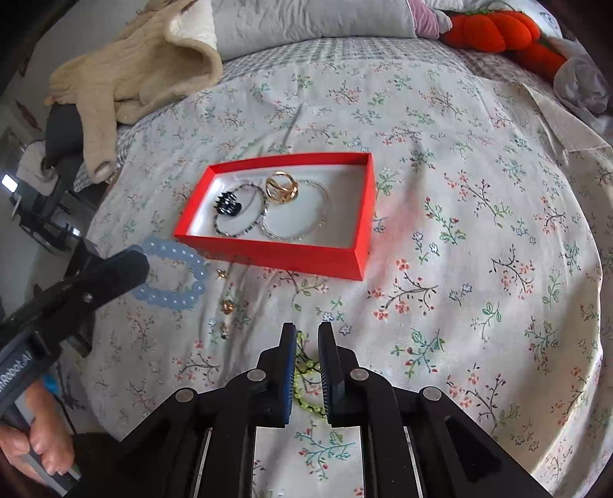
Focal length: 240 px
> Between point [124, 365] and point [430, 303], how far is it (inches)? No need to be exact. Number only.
14
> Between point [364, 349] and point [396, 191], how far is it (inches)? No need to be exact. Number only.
6
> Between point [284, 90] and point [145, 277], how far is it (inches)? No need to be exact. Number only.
16
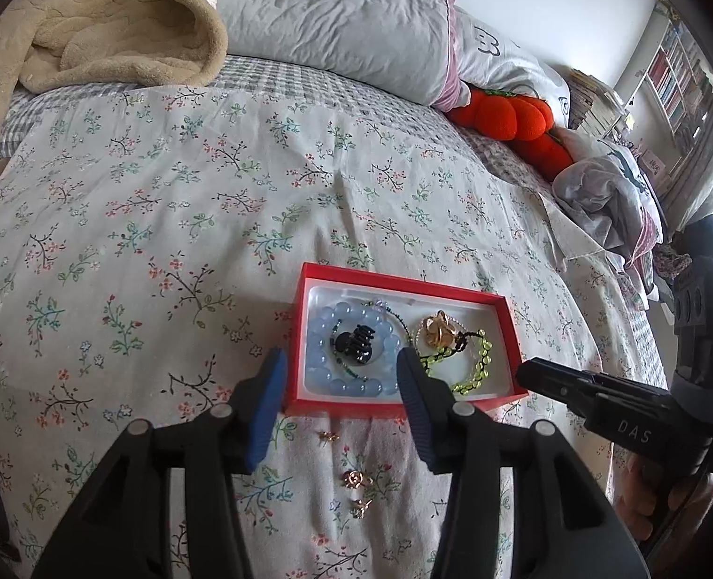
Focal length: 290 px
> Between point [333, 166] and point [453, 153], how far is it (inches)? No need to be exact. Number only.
9
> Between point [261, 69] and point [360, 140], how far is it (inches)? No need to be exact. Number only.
11
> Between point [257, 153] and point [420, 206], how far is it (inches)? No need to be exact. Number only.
9
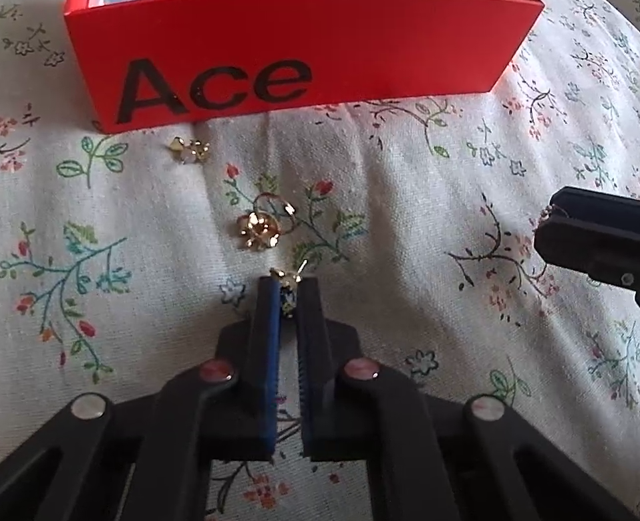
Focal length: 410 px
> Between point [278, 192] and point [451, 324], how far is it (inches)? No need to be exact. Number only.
3
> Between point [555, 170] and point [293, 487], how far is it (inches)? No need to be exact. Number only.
7
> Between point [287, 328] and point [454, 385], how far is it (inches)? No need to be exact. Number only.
2
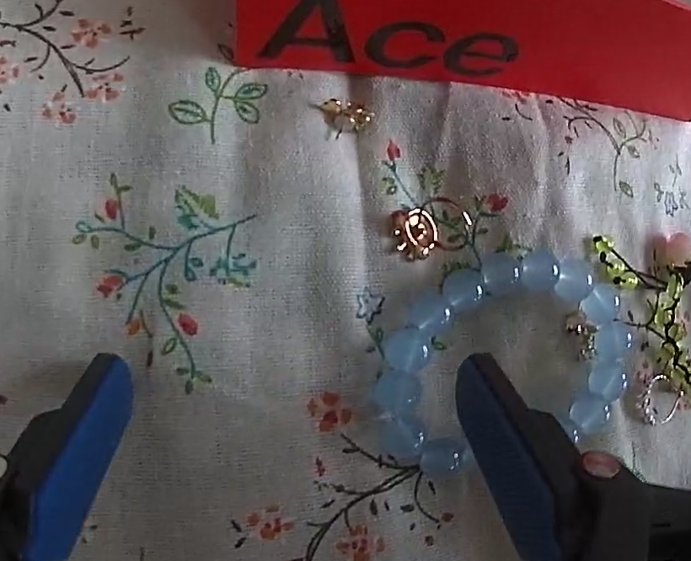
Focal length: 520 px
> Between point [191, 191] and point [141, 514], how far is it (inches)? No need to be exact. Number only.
3
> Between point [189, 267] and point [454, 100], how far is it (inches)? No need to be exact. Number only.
4
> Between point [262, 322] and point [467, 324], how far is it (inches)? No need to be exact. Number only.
2
